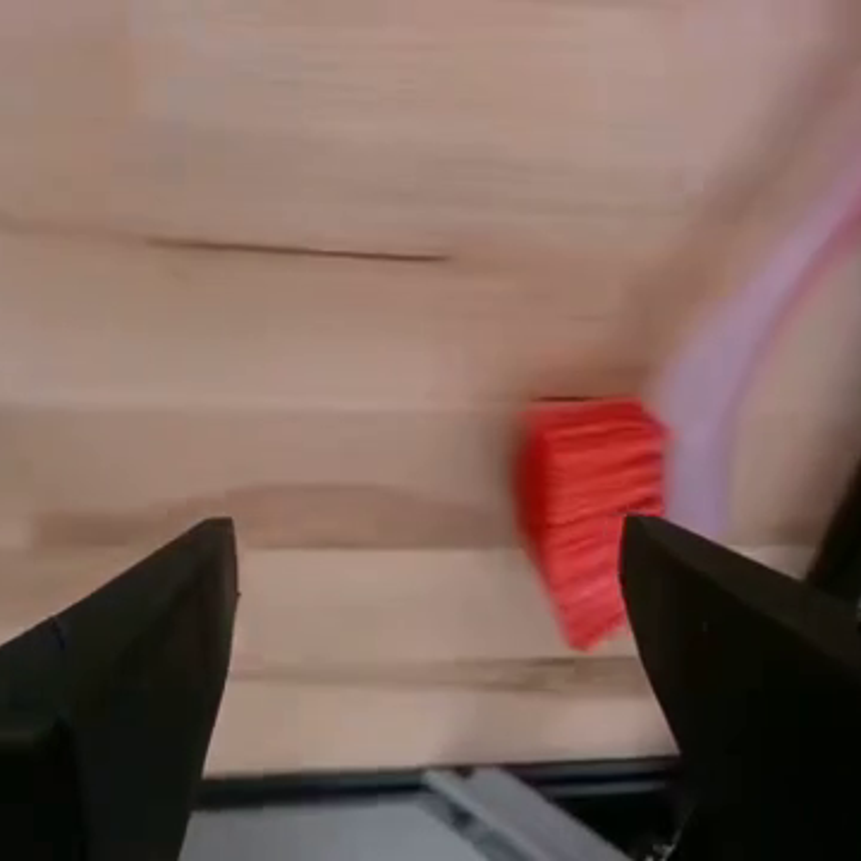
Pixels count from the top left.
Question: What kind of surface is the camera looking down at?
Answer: A light wooden tabletop

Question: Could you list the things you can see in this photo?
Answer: A red block-like object, a blurry curved lilac and pink thing, two dark gripper fingers, and some grey and black parts at the bottom edge, all around a wooden surface.

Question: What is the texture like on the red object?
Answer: It looks ridged, with many thin lines running across it.

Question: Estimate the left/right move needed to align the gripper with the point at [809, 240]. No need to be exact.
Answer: 0.09 m to the right

